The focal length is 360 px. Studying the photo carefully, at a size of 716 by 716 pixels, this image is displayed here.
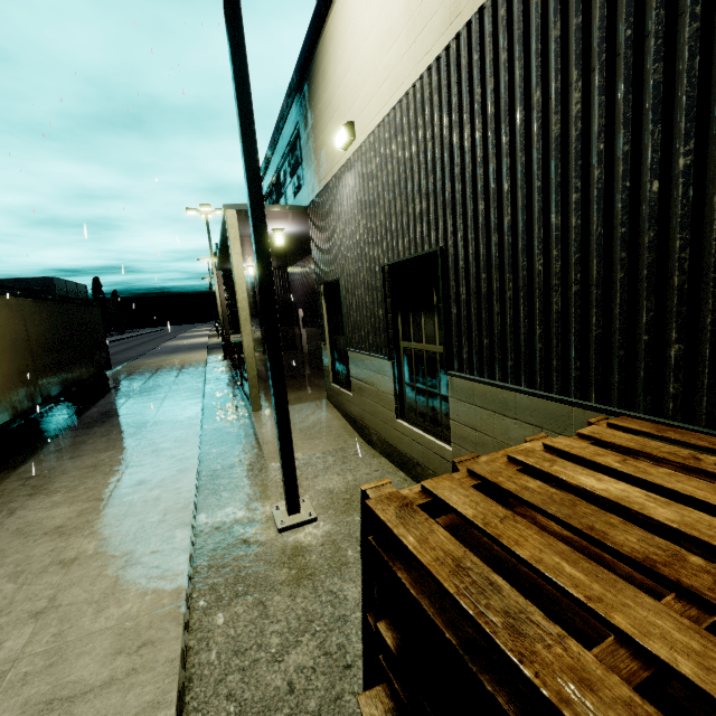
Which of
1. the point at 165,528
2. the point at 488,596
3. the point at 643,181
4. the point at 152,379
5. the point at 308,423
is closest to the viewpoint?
the point at 488,596

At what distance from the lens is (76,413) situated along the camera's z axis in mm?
11266

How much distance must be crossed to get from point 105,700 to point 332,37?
891cm

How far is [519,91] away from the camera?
2.97 meters

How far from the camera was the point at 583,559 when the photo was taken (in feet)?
3.92

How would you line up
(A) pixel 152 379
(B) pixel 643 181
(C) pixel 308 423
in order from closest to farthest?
(B) pixel 643 181 → (C) pixel 308 423 → (A) pixel 152 379

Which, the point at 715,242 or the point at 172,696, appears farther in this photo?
the point at 172,696

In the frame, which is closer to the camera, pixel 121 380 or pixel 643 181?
pixel 643 181

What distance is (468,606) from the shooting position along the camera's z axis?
105 centimetres

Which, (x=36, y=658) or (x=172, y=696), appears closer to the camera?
(x=172, y=696)

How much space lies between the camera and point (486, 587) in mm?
1116

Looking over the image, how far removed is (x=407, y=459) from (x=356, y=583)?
233 centimetres

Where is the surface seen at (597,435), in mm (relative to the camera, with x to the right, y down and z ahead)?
(1448, 469, 2160)

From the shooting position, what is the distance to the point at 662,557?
46.3 inches

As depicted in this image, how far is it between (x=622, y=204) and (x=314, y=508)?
4.84m

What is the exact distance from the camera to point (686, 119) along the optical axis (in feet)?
6.61

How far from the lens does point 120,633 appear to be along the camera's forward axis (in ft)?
10.1

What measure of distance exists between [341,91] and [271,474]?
6.79 meters

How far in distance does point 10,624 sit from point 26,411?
6.16m

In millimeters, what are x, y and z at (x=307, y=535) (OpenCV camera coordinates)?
(-647, 2252, 4547)

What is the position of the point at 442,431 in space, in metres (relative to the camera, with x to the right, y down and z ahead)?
(1.18, 1.02, 4.99)

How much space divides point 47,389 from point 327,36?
10.1 meters

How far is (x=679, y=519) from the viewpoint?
1.35 meters
